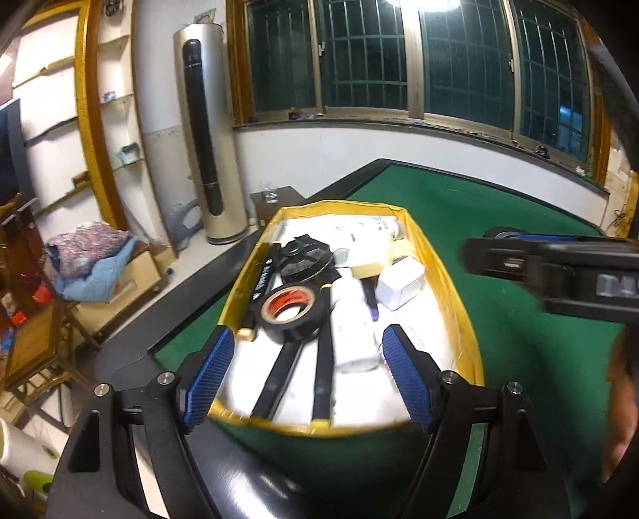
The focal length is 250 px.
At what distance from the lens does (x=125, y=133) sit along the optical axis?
1.121 meters

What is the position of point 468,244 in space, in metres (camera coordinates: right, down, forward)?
(0.072, -0.008, 0.093)

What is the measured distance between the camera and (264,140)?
1599mm

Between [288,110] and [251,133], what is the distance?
33.5 cm

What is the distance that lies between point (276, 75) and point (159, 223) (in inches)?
53.67

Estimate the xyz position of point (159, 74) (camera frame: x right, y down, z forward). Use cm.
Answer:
(-101.4, -129.2, 109.1)

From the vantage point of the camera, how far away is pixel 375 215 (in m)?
0.326

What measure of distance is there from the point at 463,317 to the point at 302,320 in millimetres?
122

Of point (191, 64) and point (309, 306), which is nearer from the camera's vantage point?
point (309, 306)

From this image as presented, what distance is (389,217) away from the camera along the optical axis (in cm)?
32.2

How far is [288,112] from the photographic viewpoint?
1.451 metres

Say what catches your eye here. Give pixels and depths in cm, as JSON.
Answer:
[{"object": "white block", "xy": [399, 285], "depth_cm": 20.2}, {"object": "white bottle", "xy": [354, 319], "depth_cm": 17.3}, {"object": "yellow-rimmed box", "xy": [447, 293], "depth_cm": 18.3}, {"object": "small stand", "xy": [287, 196], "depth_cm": 123.4}, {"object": "green table", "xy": [499, 224], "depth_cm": 36.4}, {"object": "black tape roll", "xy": [291, 311], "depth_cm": 20.2}]

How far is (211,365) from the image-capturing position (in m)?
0.082

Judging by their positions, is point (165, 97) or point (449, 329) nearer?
point (449, 329)

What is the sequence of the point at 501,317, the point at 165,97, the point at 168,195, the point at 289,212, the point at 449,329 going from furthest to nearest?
the point at 168,195 > the point at 165,97 > the point at 289,212 > the point at 501,317 > the point at 449,329

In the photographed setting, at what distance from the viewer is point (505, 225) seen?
35.9 centimetres

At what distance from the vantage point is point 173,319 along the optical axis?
0.220 meters

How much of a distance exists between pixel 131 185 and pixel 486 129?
2229 millimetres
